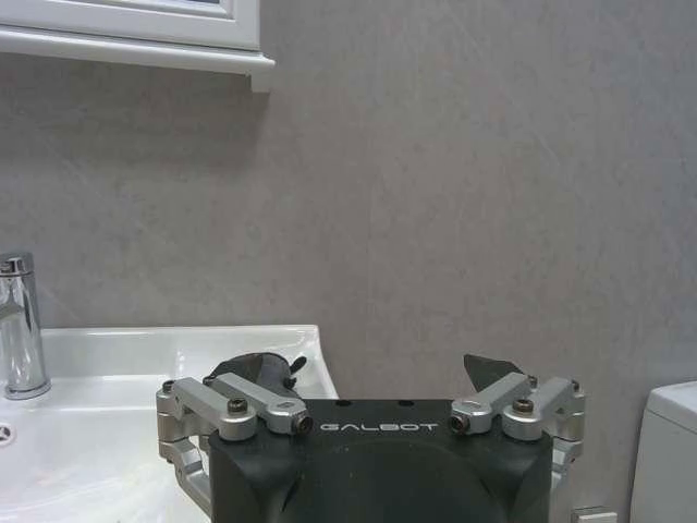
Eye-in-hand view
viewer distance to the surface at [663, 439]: 29.7 inches
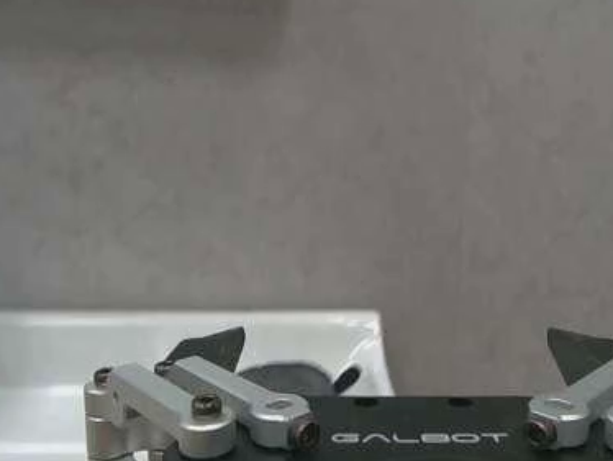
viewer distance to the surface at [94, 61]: 23.3 inches
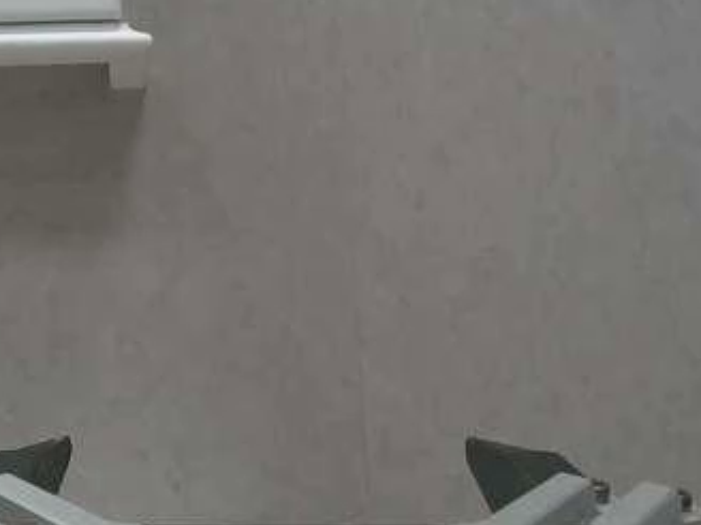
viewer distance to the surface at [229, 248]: 25.5 inches
